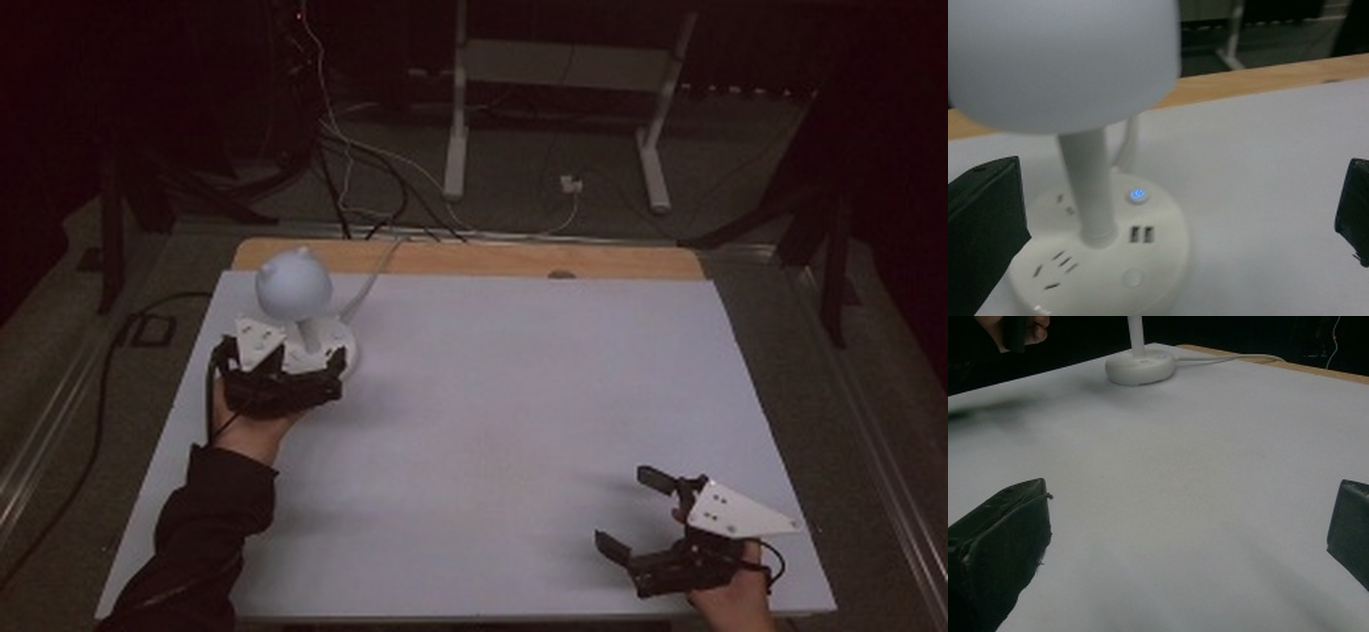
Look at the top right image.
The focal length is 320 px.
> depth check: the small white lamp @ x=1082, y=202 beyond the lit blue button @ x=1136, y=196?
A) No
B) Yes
A
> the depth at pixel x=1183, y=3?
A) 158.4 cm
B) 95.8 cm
A
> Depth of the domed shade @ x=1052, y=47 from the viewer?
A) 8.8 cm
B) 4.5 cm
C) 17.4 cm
A
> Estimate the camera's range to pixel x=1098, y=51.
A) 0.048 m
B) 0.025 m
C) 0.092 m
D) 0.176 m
C
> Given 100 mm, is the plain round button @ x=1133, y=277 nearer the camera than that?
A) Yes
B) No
B
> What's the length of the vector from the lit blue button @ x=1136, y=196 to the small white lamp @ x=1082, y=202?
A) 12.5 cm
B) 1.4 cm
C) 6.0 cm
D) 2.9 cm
C
